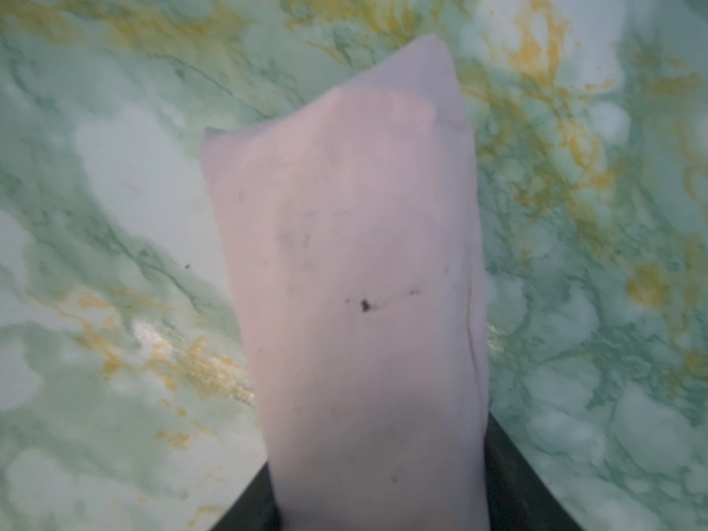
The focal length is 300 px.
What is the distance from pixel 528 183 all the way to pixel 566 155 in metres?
0.01

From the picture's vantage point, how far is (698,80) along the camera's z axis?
8.3 cm

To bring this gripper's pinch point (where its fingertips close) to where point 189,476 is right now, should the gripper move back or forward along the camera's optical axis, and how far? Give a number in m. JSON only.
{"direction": "forward", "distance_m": 0.026}

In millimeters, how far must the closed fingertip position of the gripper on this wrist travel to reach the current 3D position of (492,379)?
41

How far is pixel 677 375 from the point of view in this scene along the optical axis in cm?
9.6

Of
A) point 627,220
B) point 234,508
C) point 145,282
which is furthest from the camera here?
point 145,282

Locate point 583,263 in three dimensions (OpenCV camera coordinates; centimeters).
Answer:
(8.0, 0.0, 9.5)

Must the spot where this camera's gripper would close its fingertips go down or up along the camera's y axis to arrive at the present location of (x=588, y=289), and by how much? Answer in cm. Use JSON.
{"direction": "up", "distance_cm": 4.1}

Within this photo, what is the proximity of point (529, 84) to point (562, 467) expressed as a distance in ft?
0.42

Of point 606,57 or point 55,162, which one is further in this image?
point 55,162

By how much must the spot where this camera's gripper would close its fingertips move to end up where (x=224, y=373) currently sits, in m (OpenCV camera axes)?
(-0.058, -0.012, 0.019)

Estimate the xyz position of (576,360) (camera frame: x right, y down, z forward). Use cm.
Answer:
(8.1, 3.2, 10.0)

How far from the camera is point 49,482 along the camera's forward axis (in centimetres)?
12.8

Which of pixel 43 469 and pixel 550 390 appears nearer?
pixel 550 390

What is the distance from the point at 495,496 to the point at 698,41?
5.53 inches

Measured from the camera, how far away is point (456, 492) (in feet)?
0.20

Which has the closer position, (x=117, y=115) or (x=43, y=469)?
(x=117, y=115)

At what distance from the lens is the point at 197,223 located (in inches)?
4.26

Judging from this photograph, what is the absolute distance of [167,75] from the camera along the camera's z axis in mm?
103

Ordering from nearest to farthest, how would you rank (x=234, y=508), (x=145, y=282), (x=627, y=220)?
(x=234, y=508)
(x=627, y=220)
(x=145, y=282)

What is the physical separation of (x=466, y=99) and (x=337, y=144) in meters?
0.06

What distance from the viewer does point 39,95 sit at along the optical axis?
0.11m

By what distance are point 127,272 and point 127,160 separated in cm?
3.6

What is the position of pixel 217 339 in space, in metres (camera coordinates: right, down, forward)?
(-0.048, 0.025, 0.113)

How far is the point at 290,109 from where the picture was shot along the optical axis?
0.327 ft

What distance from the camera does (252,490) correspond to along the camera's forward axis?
7.0 centimetres

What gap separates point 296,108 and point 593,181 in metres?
0.10
